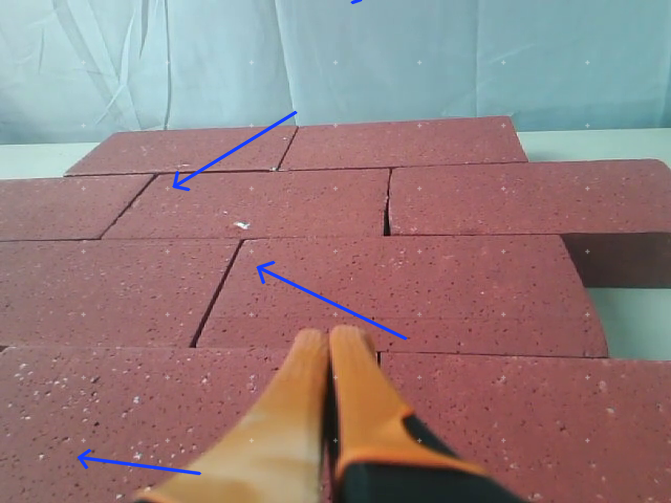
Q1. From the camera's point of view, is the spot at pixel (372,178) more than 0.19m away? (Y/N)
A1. Y

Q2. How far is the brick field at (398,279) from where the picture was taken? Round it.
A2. 0.35m

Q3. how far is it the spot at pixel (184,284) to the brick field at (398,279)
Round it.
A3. 0.15m

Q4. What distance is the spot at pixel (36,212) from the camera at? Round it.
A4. 0.48m

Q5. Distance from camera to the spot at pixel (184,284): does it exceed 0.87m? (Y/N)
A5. N

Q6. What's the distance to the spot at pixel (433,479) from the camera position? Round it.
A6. 0.06m

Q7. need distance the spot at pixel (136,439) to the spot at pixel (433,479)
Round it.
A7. 0.24m

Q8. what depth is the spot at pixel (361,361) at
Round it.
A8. 0.10m

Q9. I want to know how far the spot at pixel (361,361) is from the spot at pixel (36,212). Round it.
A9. 0.48m

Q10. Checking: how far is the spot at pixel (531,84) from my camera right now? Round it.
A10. 0.63m

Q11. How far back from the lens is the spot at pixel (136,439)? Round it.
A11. 0.26m

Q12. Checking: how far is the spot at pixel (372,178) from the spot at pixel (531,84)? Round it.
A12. 0.29m

